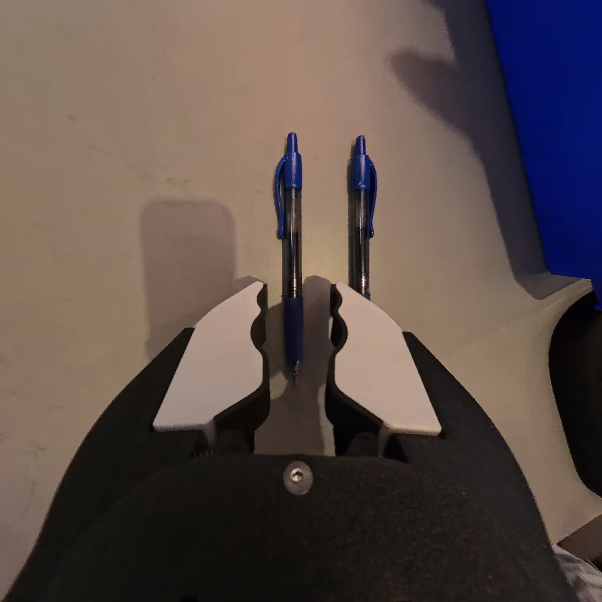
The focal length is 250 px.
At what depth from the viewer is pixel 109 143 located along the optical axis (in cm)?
13.0

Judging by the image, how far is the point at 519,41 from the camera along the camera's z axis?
0.453ft

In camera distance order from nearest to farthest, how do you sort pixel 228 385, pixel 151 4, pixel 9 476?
pixel 228 385, pixel 151 4, pixel 9 476

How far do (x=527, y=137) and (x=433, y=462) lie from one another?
19.8cm

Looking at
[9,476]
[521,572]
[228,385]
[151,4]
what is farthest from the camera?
[9,476]

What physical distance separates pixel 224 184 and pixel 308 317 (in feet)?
0.30

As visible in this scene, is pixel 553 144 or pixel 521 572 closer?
pixel 521 572

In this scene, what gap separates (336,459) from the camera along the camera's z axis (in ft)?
0.17

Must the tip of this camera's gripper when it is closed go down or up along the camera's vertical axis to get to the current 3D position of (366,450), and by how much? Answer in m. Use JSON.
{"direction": "down", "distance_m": 0.042}

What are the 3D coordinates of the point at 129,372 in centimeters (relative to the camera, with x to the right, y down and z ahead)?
(-10.1, 4.2, 14.8)

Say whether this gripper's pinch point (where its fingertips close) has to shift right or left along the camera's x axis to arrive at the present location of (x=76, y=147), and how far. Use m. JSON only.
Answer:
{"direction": "left", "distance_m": 0.113}

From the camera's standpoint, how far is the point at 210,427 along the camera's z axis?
62 millimetres

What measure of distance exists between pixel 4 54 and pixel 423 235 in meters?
0.23

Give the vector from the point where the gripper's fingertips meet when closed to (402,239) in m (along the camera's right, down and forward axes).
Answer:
(0.065, -0.031, 0.016)

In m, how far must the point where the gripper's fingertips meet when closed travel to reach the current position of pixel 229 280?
0.04

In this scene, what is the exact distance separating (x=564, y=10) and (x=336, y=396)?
201mm

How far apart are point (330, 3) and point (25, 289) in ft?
0.73

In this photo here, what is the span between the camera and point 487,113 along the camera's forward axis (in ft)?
0.51

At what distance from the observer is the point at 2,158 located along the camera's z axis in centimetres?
12.4

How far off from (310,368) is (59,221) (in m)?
0.16

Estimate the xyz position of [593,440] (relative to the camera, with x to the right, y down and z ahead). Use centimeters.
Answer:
(21.4, 10.2, 18.5)

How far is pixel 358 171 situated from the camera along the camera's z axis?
0.466 ft

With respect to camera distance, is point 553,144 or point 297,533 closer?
point 297,533

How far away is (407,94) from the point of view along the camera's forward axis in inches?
5.81

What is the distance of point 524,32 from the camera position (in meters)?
0.13

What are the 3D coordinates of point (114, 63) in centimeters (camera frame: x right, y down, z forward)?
(-9.2, -11.8, 12.5)
